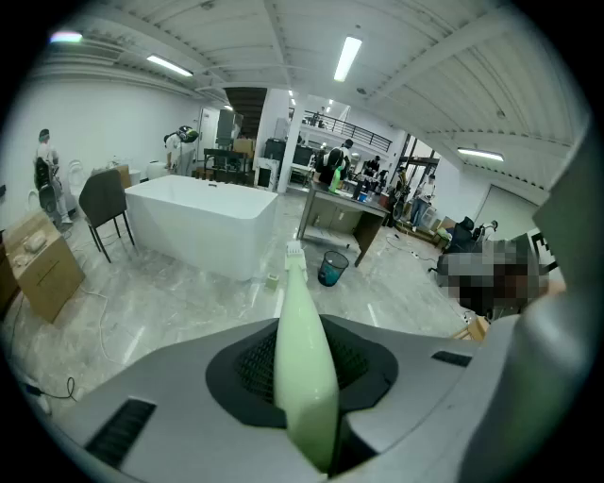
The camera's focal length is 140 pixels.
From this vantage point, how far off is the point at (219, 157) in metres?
3.07
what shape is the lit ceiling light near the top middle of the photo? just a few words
a long thin rectangle
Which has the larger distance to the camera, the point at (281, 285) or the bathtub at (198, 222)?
point at (281, 285)
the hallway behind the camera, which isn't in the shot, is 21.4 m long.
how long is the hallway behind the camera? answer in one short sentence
the hallway behind the camera is 21.4 m long.
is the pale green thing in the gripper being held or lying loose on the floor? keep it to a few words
held in the gripper
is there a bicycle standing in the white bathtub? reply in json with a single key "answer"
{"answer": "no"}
